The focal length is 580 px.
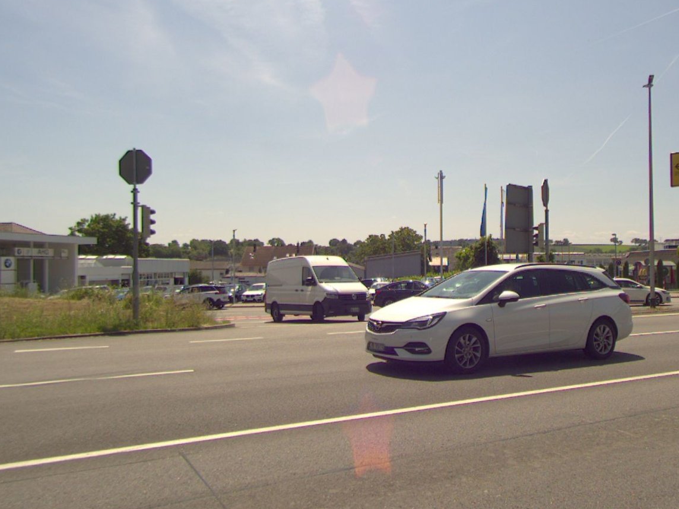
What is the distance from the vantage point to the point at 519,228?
2471cm

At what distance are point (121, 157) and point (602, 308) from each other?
42.4 feet

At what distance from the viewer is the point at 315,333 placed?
12.4m

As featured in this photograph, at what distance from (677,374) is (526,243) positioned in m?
18.2

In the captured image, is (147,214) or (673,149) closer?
(147,214)

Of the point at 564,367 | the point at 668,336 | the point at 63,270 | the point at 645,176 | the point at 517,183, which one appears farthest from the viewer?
the point at 63,270

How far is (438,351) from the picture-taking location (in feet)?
26.3

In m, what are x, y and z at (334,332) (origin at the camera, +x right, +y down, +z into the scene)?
(-0.10, 1.62, 12.65)

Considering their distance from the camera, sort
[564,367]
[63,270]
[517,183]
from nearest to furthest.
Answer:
1. [564,367]
2. [517,183]
3. [63,270]

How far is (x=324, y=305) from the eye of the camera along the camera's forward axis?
21212 millimetres

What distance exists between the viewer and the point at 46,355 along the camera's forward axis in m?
9.41

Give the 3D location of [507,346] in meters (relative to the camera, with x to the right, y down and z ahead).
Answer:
(2.39, 1.26, 8.14)

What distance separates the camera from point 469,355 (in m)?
7.94

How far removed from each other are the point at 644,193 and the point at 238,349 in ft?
62.0

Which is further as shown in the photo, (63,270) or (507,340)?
(63,270)

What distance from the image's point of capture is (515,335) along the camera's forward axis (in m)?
8.21

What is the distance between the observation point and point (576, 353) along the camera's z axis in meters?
8.92

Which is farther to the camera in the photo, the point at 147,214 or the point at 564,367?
the point at 147,214

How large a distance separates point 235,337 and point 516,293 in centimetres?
584

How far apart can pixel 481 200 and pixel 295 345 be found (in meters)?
34.3

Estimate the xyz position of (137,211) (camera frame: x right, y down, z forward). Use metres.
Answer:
(-5.37, -1.10, 16.07)

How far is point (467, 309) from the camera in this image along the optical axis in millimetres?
7932

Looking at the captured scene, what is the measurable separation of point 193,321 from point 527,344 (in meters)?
10.9
